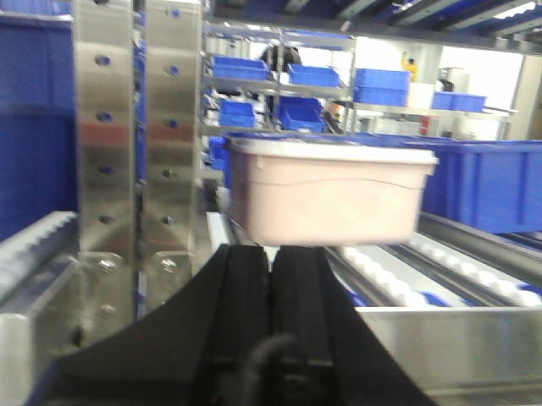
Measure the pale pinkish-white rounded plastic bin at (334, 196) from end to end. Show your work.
Real size ≈ 29.0 cm
Edges: (231, 190), (420, 201)
Size in the image = √((420 - 231)² + (201 - 190)²) = 189 px
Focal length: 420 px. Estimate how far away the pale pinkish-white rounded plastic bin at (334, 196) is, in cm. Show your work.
Distance from the camera = focal length · real size / size in the image = 420 · 29.0 / 189 = 64.4 cm
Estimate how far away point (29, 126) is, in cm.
59.7
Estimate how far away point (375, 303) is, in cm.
46.1
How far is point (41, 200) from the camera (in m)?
0.621
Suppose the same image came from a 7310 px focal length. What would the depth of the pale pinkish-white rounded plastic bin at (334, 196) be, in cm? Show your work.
Distance from the camera = focal length · real size / size in the image = 7310 · 29.0 / 189 = 1121.6 cm
